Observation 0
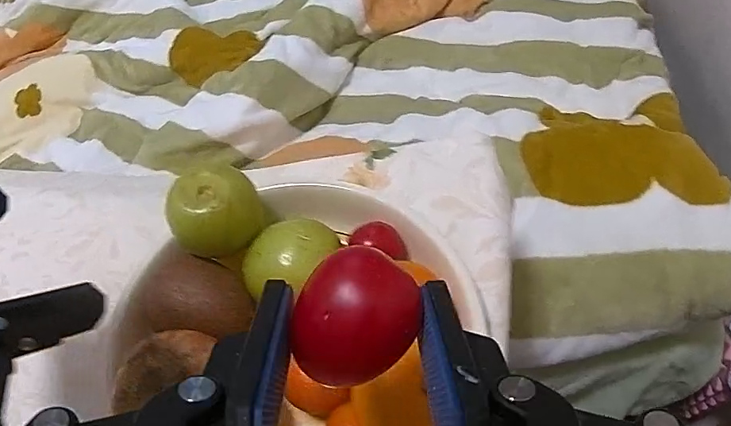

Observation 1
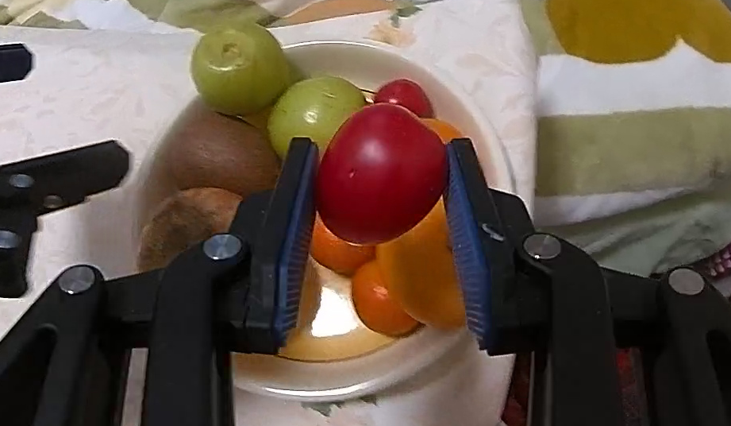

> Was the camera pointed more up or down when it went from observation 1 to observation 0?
up
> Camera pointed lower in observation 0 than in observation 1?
no
